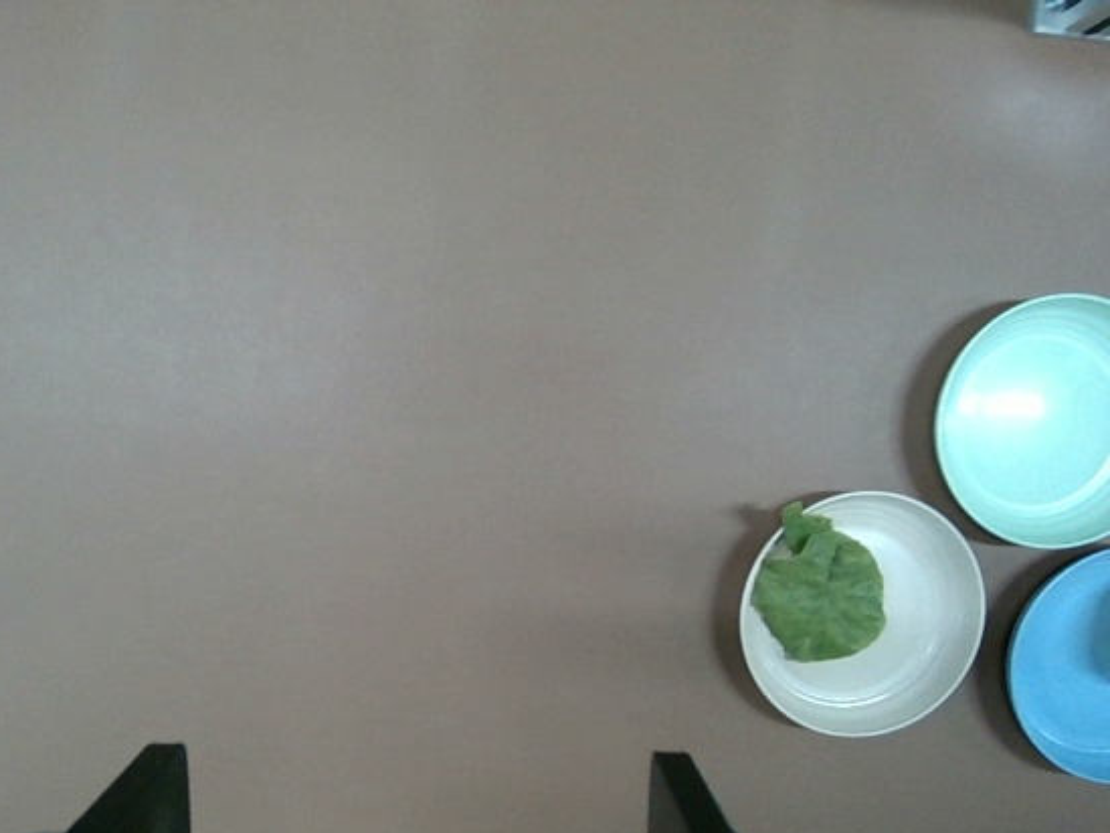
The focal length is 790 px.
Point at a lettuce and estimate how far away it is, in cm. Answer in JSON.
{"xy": [819, 591], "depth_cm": 61.4}
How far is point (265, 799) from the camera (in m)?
0.63
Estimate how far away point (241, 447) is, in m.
0.61
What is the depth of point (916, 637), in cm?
62.7
